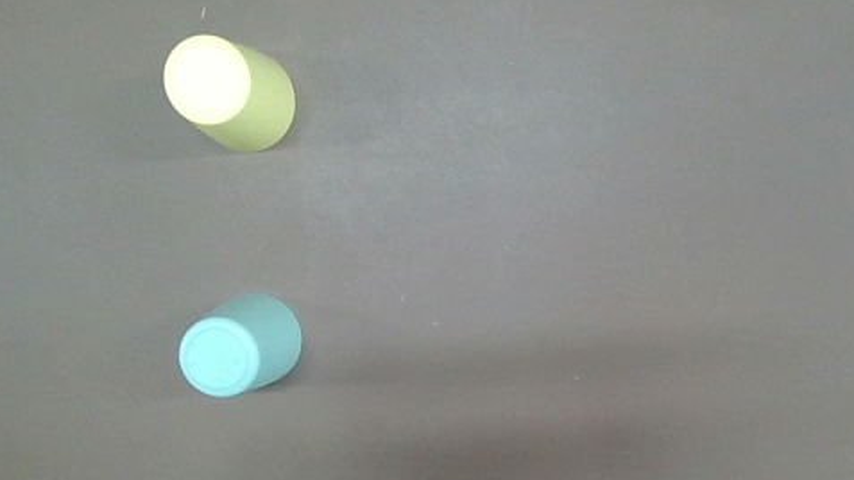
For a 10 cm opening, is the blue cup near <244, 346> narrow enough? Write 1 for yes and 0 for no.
1
